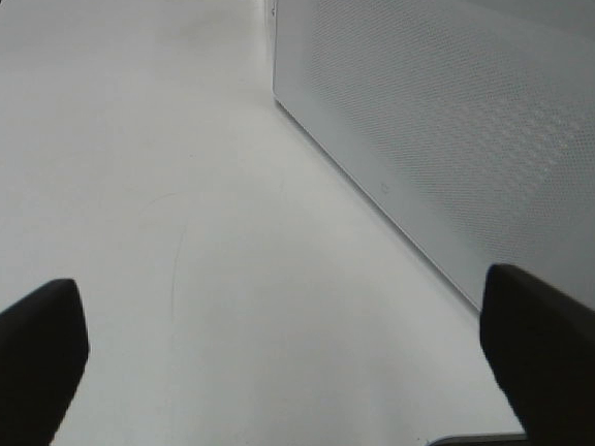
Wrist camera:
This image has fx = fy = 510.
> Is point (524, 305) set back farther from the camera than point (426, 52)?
no
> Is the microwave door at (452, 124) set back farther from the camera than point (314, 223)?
no
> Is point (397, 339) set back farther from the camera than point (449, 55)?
yes
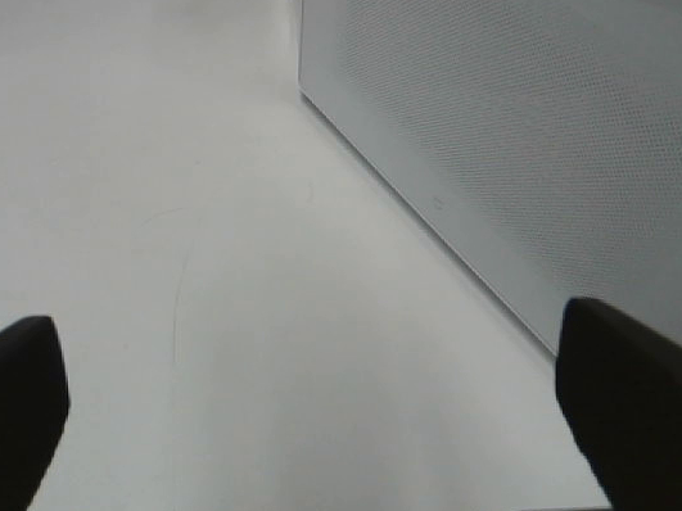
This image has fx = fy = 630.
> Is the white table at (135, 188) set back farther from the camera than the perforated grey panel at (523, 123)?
yes
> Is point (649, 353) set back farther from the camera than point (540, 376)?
no
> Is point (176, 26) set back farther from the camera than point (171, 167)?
yes
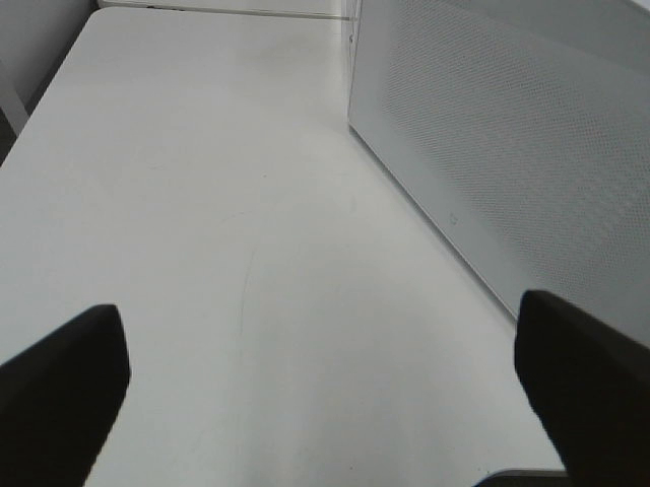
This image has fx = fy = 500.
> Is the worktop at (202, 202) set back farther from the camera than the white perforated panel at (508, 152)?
yes
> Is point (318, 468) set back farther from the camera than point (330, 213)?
no
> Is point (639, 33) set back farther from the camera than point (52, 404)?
yes
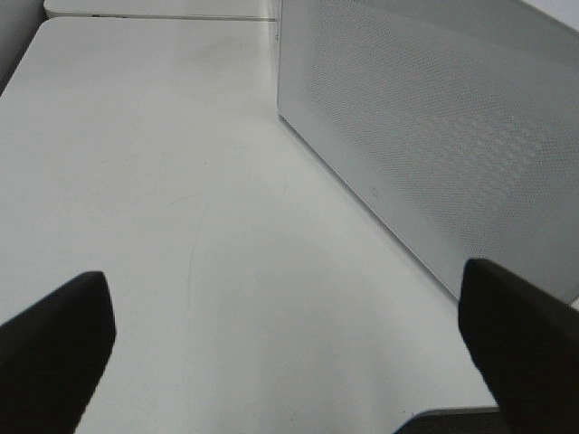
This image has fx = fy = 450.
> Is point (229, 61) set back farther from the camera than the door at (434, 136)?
yes
